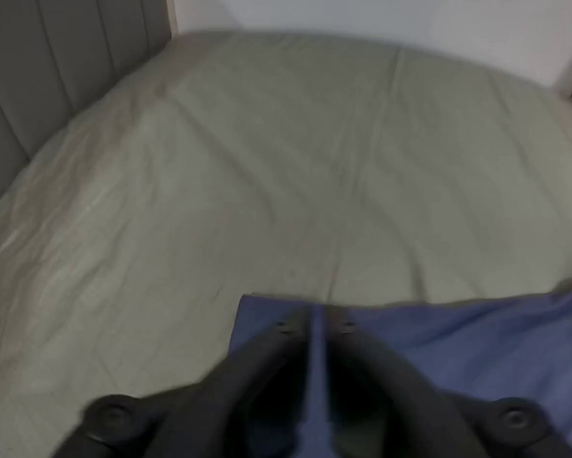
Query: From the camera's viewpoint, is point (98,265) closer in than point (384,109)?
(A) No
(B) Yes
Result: (B)
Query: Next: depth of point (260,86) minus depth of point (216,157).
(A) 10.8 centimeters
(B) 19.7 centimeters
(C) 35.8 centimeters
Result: (A)
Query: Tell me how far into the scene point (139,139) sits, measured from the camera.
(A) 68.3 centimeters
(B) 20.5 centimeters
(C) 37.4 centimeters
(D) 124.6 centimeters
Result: (C)
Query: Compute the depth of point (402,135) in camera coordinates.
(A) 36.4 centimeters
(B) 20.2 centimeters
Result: (A)
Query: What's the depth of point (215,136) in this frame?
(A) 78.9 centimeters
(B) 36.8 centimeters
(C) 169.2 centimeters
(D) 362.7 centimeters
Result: (B)
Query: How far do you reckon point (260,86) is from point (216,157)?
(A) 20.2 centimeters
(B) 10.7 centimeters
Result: (A)
